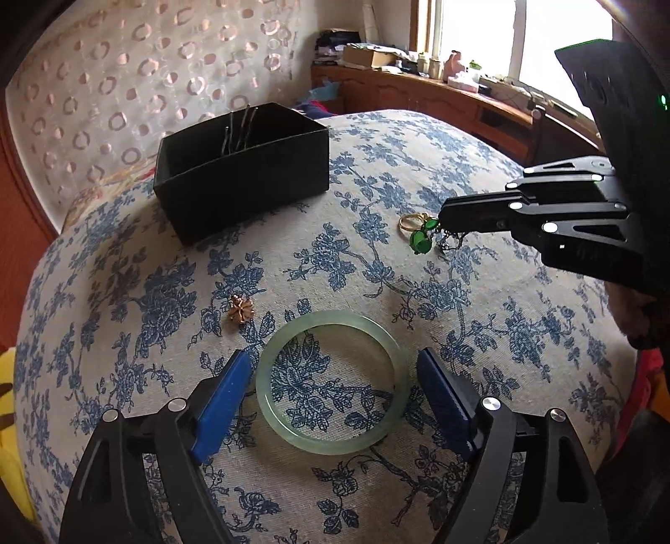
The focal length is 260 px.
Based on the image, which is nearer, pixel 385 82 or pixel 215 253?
pixel 215 253

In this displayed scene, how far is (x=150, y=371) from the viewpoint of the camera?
0.113 metres

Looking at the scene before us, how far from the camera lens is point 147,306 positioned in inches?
5.46

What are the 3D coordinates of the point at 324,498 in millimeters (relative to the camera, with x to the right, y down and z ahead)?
(-4, 92, 83)

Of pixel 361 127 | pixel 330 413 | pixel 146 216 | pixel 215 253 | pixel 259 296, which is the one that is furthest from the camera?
pixel 361 127

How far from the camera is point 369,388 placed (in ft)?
0.374

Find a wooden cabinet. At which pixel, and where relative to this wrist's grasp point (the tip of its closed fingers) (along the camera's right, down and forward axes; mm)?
(439, 100), offset (555, -1013, 892)

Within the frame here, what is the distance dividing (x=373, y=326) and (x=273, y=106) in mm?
243

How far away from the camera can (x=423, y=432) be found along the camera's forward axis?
0.329 ft

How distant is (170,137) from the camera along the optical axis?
0.617 ft

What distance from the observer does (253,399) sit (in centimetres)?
11.0

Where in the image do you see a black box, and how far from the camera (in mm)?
(242,168), 150 mm

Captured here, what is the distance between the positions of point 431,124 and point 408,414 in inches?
16.33

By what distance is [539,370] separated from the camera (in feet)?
0.370

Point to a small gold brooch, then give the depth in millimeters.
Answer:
(240, 310), 133 millimeters

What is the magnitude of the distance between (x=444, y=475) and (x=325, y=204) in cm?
19.5

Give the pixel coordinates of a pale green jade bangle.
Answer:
(333, 381)

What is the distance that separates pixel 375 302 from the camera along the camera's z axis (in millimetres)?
142

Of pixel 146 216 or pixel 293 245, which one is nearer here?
pixel 293 245

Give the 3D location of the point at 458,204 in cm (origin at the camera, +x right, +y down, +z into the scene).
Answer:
(7.0, -4.6, 12.9)

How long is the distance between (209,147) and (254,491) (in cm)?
28.8
